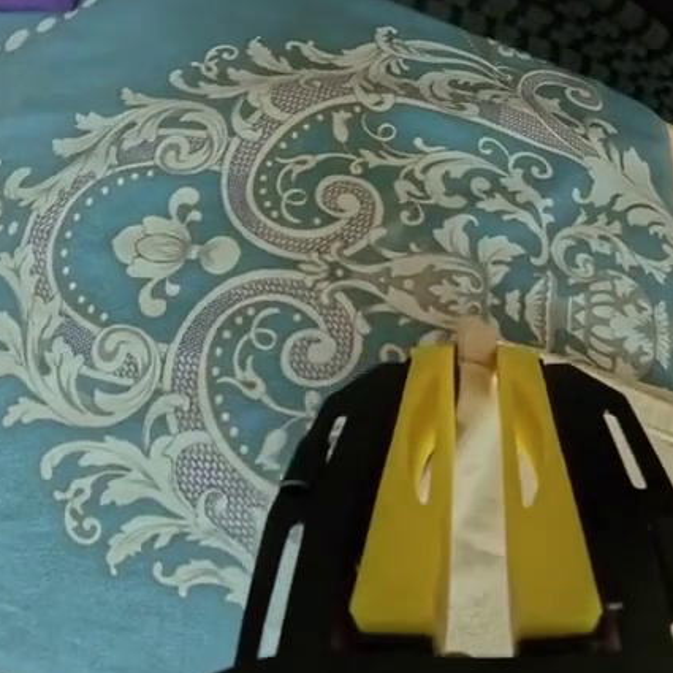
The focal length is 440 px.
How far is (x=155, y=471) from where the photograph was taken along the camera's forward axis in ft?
0.77

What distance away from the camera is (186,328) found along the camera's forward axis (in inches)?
10.04

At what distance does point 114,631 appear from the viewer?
210mm

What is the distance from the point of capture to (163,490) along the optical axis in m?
0.23

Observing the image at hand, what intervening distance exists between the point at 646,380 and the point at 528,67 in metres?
0.30

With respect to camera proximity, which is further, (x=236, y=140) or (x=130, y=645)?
(x=236, y=140)

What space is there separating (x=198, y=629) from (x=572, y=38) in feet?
1.74

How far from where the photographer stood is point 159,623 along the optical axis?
8.44 inches

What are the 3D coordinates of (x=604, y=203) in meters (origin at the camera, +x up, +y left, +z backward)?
(0.115, -0.210, -0.308)

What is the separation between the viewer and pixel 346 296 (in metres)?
0.27

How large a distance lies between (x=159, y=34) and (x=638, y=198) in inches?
16.55

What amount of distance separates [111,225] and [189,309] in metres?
0.08

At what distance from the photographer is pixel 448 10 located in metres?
0.33

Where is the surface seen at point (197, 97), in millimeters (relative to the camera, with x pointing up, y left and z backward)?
(164, 106, -290)

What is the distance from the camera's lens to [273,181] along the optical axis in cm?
28.1

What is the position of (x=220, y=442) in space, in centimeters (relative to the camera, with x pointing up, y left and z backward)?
(-5.6, 6.5, -24.3)

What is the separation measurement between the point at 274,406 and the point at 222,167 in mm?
154

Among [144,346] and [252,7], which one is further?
[252,7]

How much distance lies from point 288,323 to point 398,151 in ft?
0.47

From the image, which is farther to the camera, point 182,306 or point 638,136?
point 638,136

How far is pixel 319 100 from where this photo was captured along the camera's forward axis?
299 mm
